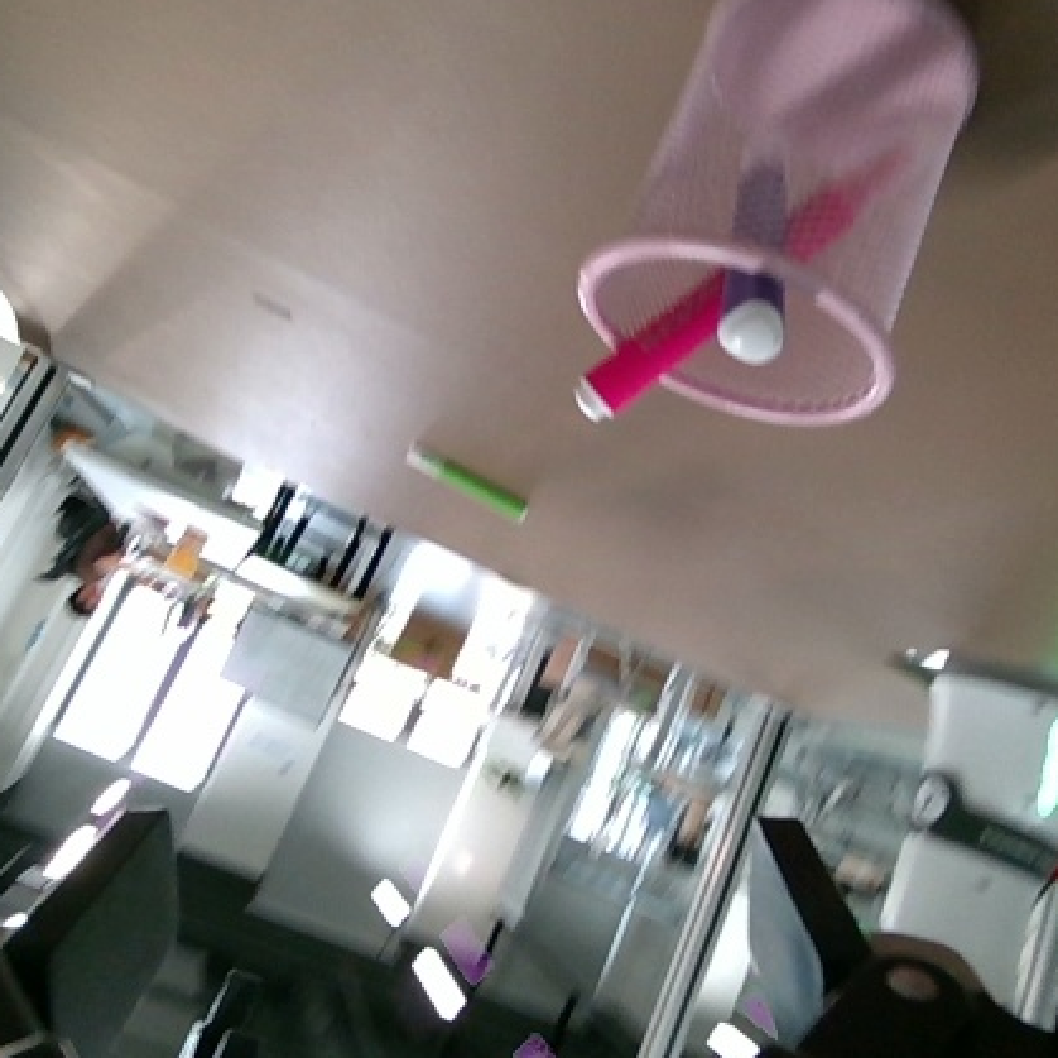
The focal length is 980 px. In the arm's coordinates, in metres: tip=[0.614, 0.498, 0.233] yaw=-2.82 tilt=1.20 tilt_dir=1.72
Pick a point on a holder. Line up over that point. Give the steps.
Holder: at (834, 112)
Going straight down, the gripper lands: above the image
Error right in the image ≈ 0.015 m
Error up in the image ≈ -0.043 m
Image right, in the arm's axes = (cos(yaw), sin(yaw)) = (cos(-2.82), sin(-2.82)) = (-0.949, -0.316)
Image up, in the arm's axes = (-sin(yaw), cos(yaw)) = (0.316, -0.949)
Move = error right × image right + error up × image up = 0.015 × (-0.949, -0.316) + (-0.043) × (0.316, -0.949) = (-0.028, 0.036) m
Goal = tip + move = (0.614, 0.498) + (-0.028, 0.036) = (0.586, 0.534) m
Distance to move = √((-0.028)² + 0.036²) = 0.046 m
Already lined up (within 0.02 m)? 0.046 ≥ 0.02, so no
